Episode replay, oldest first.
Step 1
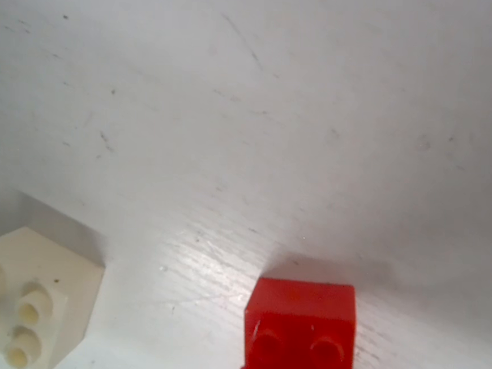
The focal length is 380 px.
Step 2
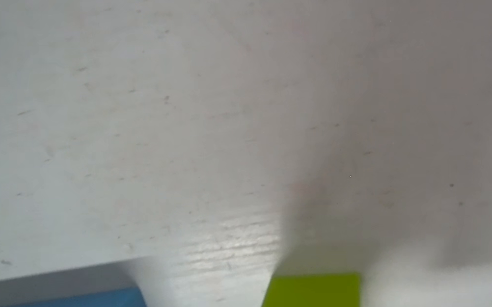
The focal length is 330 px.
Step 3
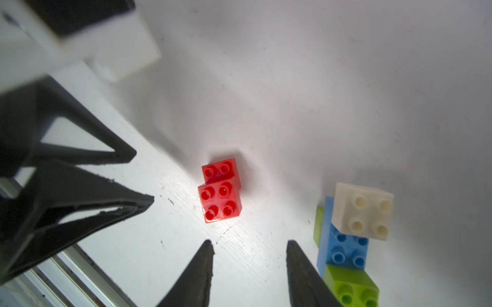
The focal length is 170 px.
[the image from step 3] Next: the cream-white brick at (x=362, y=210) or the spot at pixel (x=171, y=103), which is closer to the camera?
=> the cream-white brick at (x=362, y=210)
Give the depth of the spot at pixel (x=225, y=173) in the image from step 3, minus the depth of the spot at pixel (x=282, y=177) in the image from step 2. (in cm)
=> 5.8 centimeters
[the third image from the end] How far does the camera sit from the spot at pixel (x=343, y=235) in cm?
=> around 11.3 centimeters
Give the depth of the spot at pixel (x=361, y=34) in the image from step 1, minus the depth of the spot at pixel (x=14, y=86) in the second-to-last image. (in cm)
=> -2.3 centimeters
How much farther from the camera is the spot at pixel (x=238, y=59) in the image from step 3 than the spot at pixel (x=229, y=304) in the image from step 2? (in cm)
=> 5.1 centimeters
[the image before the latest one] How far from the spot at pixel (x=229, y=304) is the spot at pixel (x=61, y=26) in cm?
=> around 10.0 centimeters
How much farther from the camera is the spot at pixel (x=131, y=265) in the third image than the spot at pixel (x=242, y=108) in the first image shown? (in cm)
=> 9.1 centimeters
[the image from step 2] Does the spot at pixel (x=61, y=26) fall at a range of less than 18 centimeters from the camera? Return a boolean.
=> true
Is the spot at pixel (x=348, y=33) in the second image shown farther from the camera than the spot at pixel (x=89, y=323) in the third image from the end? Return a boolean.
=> false
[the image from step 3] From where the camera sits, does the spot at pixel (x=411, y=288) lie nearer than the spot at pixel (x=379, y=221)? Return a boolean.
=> false
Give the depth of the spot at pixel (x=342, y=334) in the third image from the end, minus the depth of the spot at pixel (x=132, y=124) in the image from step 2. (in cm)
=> -2.5 centimeters
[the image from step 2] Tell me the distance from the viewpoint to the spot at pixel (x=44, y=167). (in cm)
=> around 12.8 centimeters
